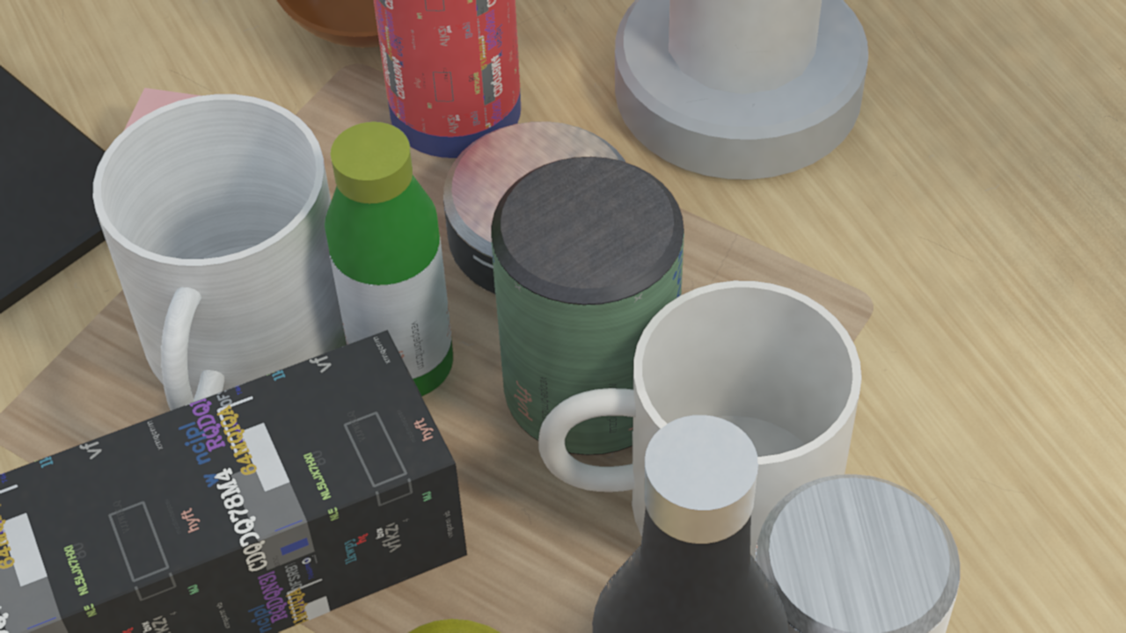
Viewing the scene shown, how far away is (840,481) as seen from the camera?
24.00 inches

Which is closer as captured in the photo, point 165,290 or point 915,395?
point 165,290

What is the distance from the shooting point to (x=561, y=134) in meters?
0.828

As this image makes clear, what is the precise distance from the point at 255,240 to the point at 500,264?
181 millimetres

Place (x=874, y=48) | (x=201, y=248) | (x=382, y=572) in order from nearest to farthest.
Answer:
(x=382, y=572)
(x=201, y=248)
(x=874, y=48)

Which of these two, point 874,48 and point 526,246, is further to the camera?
point 874,48

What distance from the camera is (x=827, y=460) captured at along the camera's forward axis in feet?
2.195

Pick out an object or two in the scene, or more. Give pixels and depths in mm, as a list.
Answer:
- mug (219, 207): 809 mm

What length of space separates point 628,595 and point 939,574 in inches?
4.51

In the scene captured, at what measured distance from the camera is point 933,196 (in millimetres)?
847

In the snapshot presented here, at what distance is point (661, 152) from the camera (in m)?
0.857

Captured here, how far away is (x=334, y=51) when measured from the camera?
2.999 feet

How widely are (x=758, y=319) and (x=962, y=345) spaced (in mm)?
126

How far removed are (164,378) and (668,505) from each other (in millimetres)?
291

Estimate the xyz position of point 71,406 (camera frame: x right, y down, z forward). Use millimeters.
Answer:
(-211, 39, 784)

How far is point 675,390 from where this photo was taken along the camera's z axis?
740mm

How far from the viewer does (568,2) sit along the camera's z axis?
3.058 ft

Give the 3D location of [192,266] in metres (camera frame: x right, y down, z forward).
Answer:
(-0.143, -0.019, 0.704)
